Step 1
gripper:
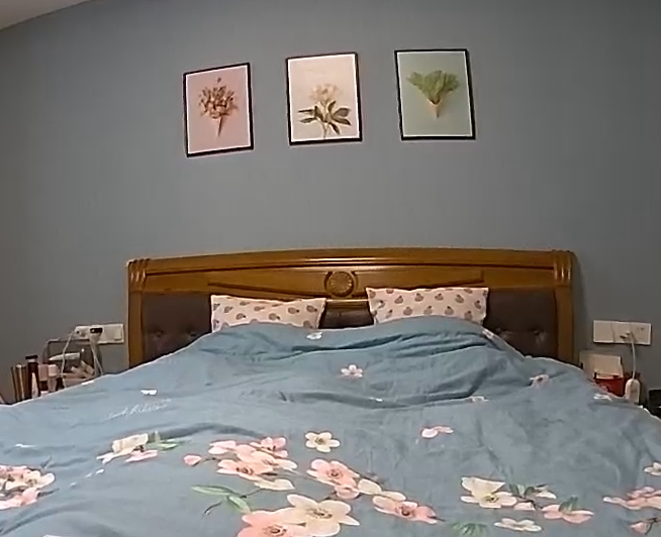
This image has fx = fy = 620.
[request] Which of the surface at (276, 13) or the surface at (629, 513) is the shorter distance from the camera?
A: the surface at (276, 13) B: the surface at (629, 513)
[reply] B
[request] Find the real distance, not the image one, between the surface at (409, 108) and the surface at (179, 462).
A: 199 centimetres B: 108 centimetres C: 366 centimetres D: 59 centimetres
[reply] A
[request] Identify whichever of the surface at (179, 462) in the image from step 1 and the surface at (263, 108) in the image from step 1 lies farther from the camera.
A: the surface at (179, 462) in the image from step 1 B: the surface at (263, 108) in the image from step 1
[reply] B
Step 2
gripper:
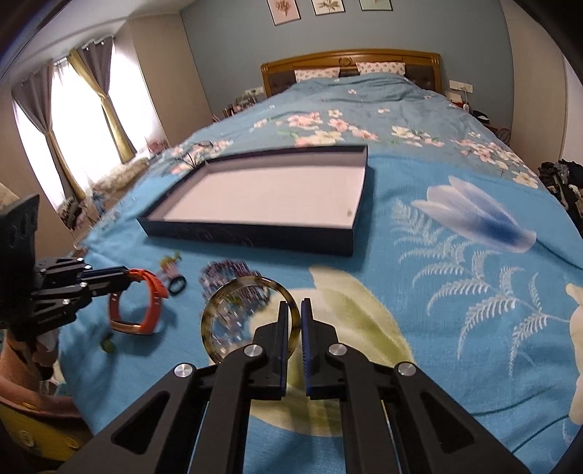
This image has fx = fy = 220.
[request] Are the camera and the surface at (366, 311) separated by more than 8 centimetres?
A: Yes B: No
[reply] A
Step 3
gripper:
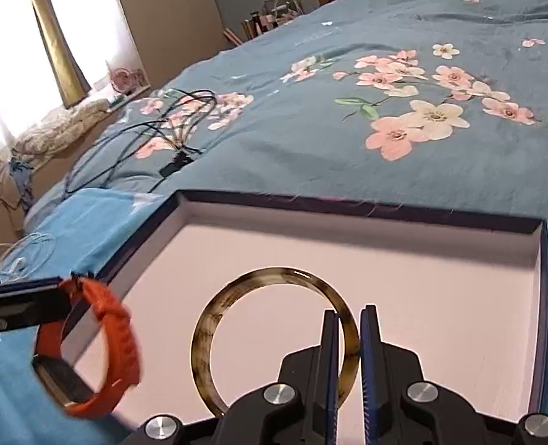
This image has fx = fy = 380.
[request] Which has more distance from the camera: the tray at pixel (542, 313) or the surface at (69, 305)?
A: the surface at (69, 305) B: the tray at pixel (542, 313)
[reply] A
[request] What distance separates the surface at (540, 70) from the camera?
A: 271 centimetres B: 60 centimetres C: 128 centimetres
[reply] B
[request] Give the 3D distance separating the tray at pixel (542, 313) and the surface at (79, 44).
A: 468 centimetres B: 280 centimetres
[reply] B
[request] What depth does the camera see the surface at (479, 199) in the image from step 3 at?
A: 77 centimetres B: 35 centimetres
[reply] B
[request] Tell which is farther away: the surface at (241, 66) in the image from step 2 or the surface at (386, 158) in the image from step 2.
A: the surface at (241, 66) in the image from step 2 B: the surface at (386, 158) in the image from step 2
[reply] A
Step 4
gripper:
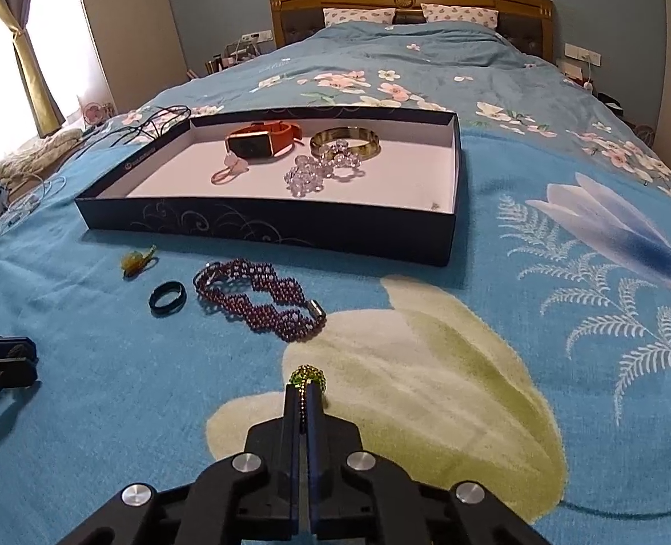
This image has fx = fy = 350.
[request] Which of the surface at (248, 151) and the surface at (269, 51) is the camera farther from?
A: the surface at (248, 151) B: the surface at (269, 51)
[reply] B
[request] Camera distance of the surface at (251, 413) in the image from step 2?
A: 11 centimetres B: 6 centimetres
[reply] A
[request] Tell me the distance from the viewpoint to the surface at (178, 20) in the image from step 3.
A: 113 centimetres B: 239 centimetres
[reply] B
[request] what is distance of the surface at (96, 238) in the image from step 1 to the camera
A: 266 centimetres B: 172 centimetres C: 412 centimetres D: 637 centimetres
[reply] A
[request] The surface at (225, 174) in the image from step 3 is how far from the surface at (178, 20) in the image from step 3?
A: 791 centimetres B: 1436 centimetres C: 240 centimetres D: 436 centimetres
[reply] C
